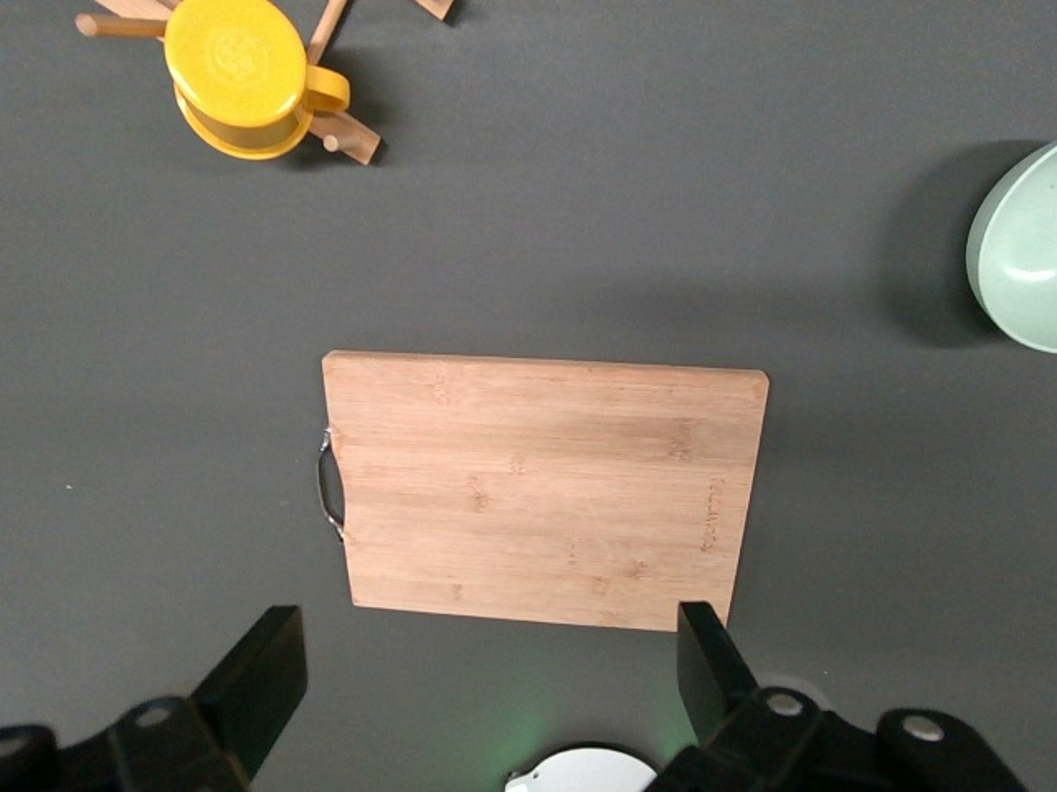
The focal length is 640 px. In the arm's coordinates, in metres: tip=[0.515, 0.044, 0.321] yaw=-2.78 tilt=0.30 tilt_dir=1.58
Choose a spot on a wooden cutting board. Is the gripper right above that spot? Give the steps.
Wooden cutting board: at (537, 490)
Spot straight below the gripper: (565, 325)
Gap right in the picture ≈ -0.021 m
Gap up in the picture ≈ -0.131 m
Picture right, in the arm's axes = (cos(yaw), sin(yaw)) = (cos(-2.78), sin(-2.78)) = (-0.935, -0.354)
Picture up, in the arm's axes = (-sin(yaw), cos(yaw)) = (0.354, -0.935)
Move = gap right × picture right + gap up × picture up = -0.021 × (-0.935, -0.354) + (-0.131) × (0.354, -0.935) = (-0.027, 0.130) m
Goal = tip + move = (0.515, 0.044) + (-0.027, 0.130) = (0.488, 0.174) m
Distance to move = √((-0.027)² + 0.130²) = 0.133 m
Lined up (within 0.02 m)? 0.133 ≥ 0.02, so no
